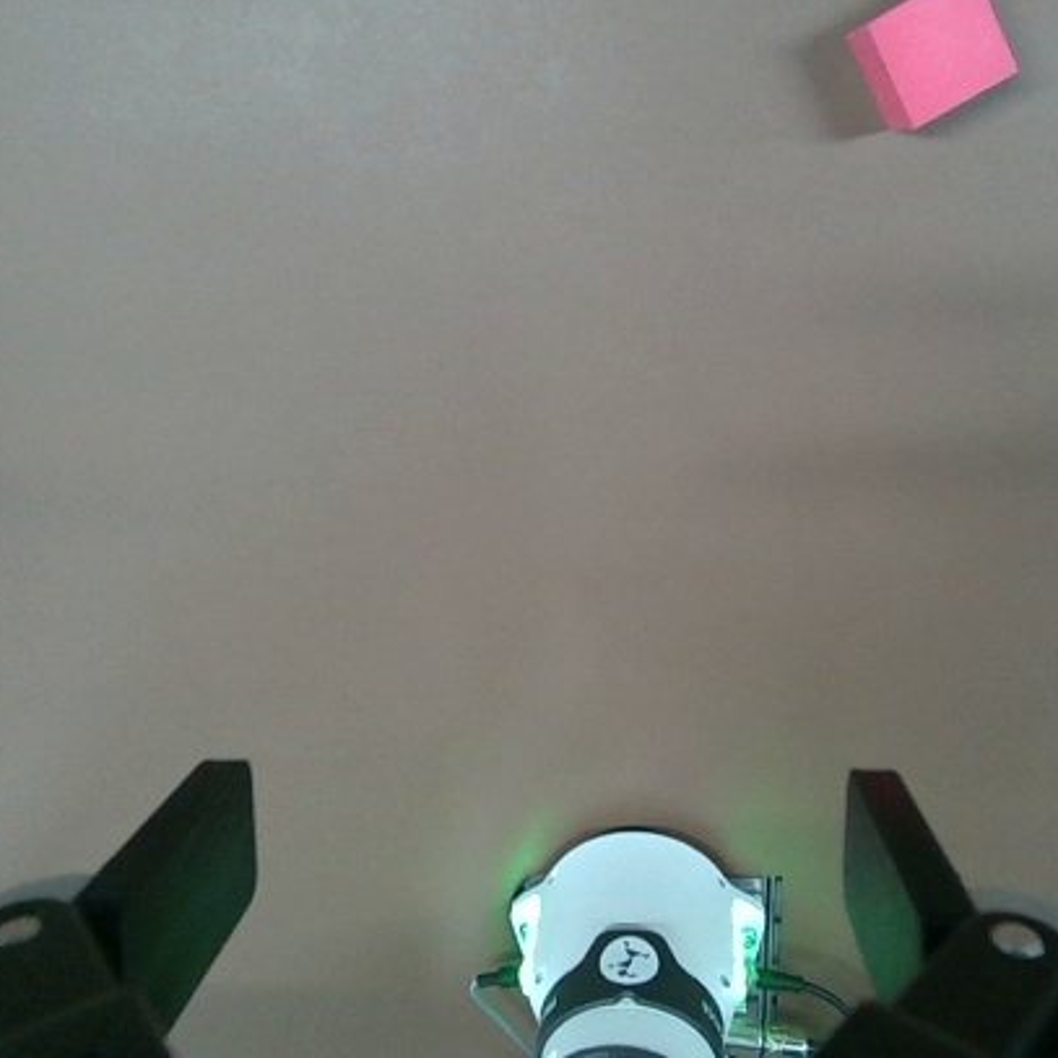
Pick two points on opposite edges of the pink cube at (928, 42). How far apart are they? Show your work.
Physical size ~ 5.8 cm
Edge pixels: (907, 2), (961, 102)
Size in the image = sqrt((961 - 907)**2 + (102 - 2)**2) = 114 px
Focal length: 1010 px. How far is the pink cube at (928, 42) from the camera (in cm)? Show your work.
Distance = focal length * physical size / size in the image = 1010 * 5.8 / 114 = 51.4 cm
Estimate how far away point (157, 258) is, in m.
0.630
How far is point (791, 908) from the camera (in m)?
0.751
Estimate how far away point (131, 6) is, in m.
0.586
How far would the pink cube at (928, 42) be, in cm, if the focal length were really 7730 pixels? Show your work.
Distance = focal length * physical size / size in the image = 7730 * 5.8 / 114 = 393.3 cm
